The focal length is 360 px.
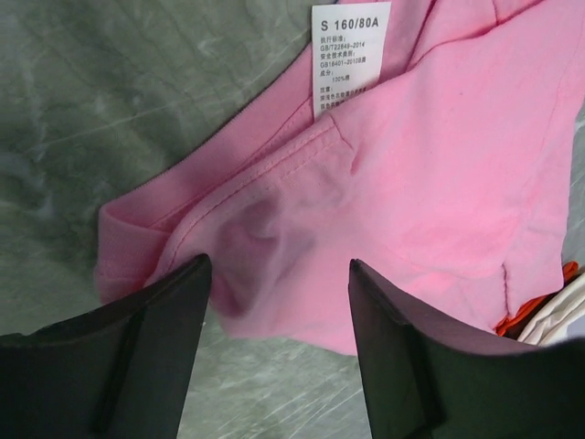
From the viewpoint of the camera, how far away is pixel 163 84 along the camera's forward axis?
104 mm

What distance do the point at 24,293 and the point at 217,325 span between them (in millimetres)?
88

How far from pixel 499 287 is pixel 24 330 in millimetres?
487

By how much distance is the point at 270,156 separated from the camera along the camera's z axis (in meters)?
0.129

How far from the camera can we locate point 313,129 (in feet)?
0.430

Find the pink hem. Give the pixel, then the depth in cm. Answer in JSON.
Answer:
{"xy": [274, 228], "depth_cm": 14.8}

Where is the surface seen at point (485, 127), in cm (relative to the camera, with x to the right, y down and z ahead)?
(10.6, -5.2, 19.4)

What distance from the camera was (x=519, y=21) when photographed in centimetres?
15.6

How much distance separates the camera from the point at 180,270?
0.124m

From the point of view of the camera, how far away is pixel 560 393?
1.45 inches

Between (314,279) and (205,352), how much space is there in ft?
0.232

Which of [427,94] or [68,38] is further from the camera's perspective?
[427,94]

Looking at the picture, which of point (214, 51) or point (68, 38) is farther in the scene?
point (214, 51)

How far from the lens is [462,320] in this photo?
0.431 metres

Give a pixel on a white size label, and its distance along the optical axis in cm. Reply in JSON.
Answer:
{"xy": [351, 57], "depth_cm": 12.6}

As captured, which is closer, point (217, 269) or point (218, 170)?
point (218, 170)

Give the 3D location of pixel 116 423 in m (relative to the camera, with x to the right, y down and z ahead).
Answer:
(-0.038, 0.044, 0.076)

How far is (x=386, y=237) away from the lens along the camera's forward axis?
0.670 feet

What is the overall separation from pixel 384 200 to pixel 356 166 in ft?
0.122
